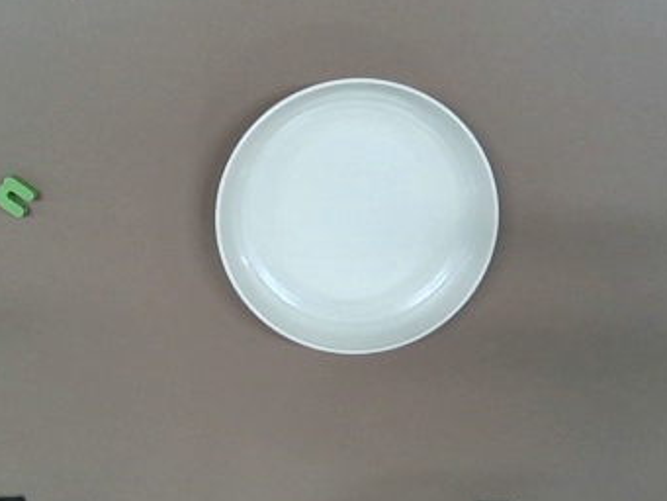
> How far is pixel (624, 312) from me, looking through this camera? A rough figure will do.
About 58 centimetres
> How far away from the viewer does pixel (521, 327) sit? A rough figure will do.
About 58 centimetres
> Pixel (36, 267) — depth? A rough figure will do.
About 55 centimetres
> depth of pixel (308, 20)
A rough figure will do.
About 51 centimetres
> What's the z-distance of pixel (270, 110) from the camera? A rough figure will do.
About 51 centimetres
